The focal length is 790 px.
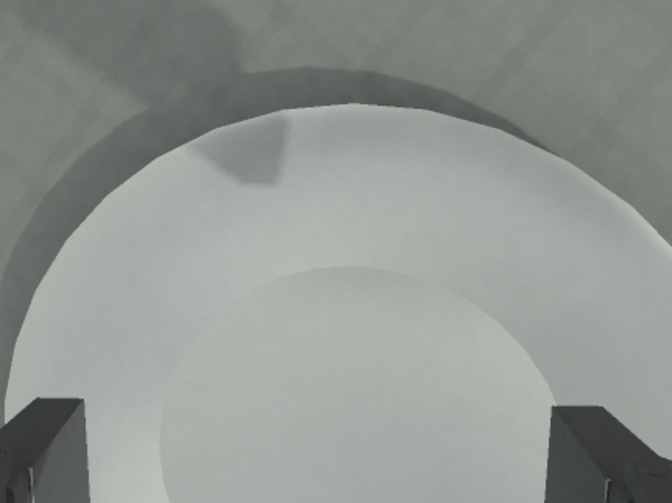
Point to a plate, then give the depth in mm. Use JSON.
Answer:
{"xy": [359, 377], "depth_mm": 267}

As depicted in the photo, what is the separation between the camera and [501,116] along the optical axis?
0.249 meters

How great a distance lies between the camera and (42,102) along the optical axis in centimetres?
27.1

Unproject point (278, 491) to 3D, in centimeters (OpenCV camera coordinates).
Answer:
(-2.1, 8.6, 27.9)

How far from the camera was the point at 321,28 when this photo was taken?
0.829ft

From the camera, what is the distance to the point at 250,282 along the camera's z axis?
26.6cm

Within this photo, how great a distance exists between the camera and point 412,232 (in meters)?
0.251

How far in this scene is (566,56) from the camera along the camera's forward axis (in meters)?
0.244

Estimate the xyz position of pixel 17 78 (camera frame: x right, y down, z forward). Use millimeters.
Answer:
(-112, -61, 271)

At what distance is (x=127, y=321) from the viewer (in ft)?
0.881

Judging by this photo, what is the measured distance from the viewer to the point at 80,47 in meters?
0.265
